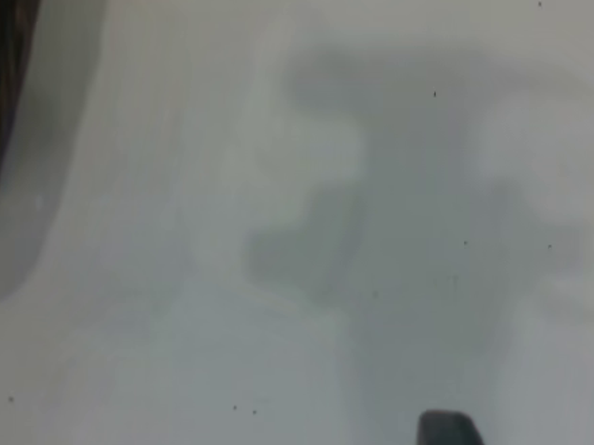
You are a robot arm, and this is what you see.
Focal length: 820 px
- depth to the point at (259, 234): 15.2 inches
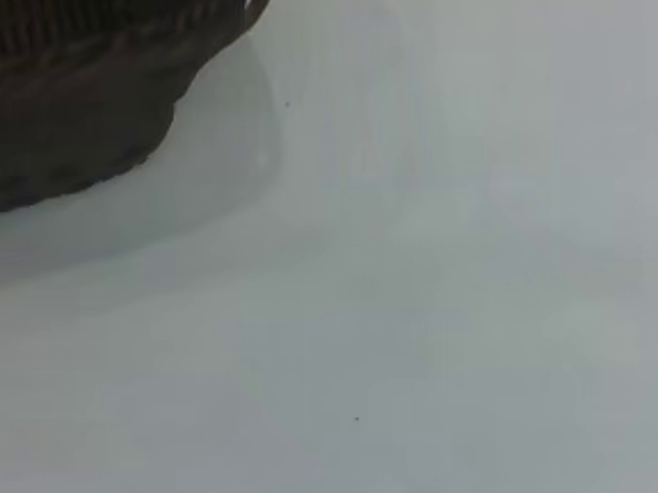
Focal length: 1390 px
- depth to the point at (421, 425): 18.2 inches
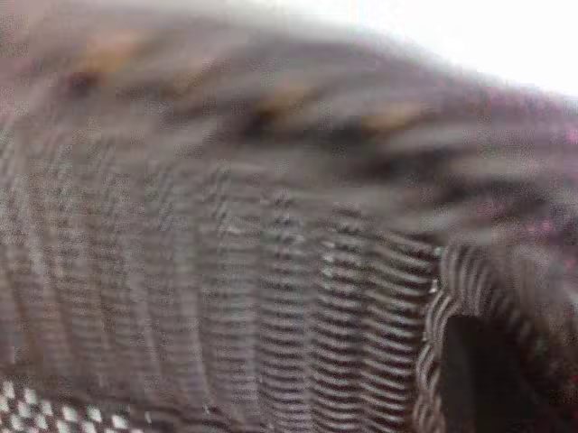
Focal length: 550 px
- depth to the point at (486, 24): 5.5 inches
